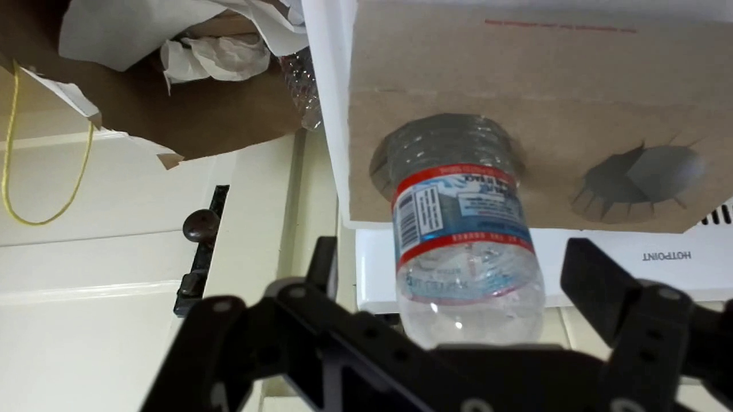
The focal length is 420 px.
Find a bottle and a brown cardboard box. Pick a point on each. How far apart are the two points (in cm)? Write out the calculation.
Bottle: at (469, 276), depth ≈ 15.9 cm
Brown cardboard box: at (604, 87), depth ≈ 17.9 cm
Difference across the image ≈ 9.9 cm
Depth difference = 17.9 - 15.9 = 2.0 cm
Distance = √(difference across the image² + depth difference²) = √(9.9² + 2.0²) = 10.1 cm
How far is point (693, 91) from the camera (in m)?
0.180
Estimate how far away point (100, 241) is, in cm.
72.6
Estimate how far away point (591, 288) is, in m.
0.139
